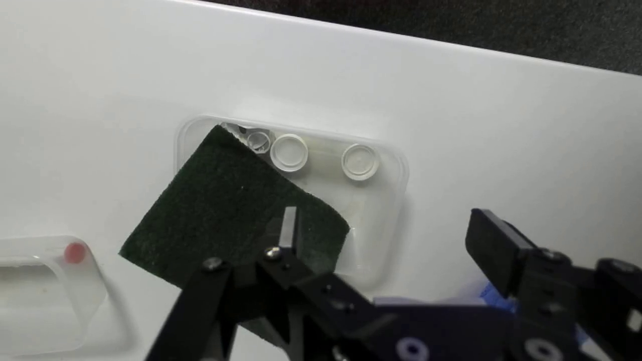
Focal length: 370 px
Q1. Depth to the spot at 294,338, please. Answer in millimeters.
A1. 105 millimeters, roughly.

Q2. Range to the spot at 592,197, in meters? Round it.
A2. Around 0.33 meters.

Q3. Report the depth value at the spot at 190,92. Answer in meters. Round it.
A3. 0.29 meters.

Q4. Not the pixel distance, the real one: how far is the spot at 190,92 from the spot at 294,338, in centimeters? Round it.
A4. My estimate is 24 centimeters.

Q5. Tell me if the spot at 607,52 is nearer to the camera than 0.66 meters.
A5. No

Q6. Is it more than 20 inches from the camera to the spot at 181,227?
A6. No

